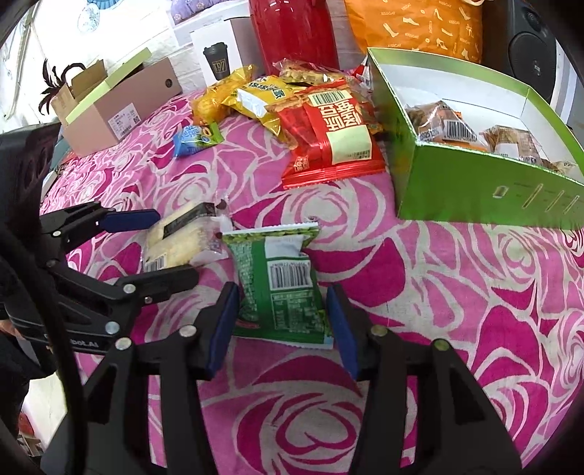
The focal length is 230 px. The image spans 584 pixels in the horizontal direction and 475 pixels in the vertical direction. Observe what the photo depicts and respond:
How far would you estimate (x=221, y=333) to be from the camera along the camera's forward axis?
8.2cm

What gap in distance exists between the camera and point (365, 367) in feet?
0.202

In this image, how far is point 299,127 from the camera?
160mm

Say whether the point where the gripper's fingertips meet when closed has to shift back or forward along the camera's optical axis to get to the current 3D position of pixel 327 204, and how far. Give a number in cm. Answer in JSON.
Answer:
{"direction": "forward", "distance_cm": 2.8}

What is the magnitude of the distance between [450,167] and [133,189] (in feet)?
1.041

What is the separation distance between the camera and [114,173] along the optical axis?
286 millimetres

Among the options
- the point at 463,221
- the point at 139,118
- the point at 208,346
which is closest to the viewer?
the point at 208,346

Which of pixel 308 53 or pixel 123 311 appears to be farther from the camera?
pixel 308 53

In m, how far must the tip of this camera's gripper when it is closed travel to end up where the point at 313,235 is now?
0.040

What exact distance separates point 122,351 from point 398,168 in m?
0.178

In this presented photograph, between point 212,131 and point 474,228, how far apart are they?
0.949ft

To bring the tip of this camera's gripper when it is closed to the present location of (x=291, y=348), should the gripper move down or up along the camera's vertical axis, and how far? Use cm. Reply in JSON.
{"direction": "down", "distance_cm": 2.7}

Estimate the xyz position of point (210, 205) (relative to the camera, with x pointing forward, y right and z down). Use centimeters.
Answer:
(16.7, -5.5, -1.9)

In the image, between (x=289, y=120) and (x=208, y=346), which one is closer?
(x=208, y=346)

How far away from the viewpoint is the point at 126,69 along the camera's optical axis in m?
0.308

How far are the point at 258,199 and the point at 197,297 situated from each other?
8.7cm

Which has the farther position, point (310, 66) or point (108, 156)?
point (108, 156)

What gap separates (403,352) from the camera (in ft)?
0.199

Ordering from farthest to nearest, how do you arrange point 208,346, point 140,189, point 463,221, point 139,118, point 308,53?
point 139,118 → point 308,53 → point 140,189 → point 463,221 → point 208,346

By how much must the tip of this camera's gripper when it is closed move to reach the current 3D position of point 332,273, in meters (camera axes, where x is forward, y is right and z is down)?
(0.000, 0.029, -0.011)

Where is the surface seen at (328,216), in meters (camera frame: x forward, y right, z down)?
(0.152, 0.032, -0.009)

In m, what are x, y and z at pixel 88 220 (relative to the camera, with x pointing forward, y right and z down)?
(0.129, -0.153, -0.008)

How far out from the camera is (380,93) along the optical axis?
0.166 m

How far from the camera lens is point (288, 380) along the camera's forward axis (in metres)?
0.098

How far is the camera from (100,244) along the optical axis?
0.195 metres

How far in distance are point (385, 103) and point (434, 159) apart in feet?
0.290

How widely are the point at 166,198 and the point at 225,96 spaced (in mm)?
149
